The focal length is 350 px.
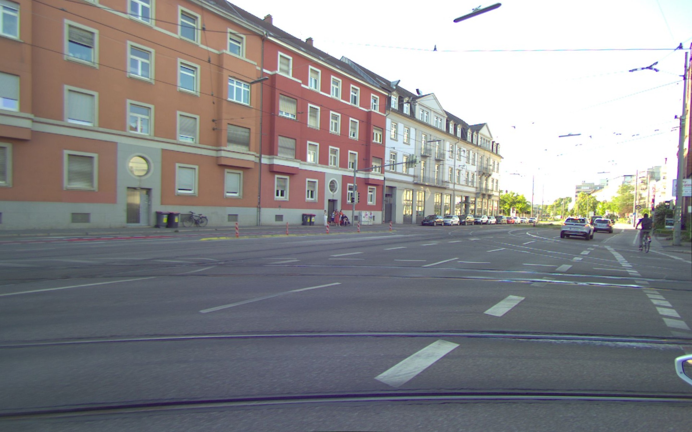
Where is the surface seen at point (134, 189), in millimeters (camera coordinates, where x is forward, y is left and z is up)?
(22516, 13587, 1760)

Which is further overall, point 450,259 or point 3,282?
point 450,259

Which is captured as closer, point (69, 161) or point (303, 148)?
point (69, 161)

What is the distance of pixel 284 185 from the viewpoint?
103 feet

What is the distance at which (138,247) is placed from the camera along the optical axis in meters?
11.5

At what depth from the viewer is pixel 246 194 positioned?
2830 centimetres

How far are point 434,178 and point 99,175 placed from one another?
144ft

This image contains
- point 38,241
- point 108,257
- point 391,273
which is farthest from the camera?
point 38,241

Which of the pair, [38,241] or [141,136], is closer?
[38,241]

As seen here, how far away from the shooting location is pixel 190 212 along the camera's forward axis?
2468cm

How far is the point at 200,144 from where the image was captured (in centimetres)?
2513

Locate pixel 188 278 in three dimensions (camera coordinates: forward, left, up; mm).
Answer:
(6869, 3103, -1113)

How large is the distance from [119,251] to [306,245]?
598cm

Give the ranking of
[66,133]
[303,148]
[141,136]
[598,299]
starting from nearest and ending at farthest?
[598,299] < [66,133] < [141,136] < [303,148]

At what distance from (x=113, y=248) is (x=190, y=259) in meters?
3.55

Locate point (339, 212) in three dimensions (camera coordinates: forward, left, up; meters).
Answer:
(36.06, 0.91, 0.58)

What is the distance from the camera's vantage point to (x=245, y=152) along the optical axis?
27.3m

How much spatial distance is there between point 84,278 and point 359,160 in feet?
111

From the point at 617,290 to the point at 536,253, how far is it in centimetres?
617

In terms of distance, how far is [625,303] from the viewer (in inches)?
233

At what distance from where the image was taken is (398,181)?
45790mm

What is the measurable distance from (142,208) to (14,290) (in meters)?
19.2

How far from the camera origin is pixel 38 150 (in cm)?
1853
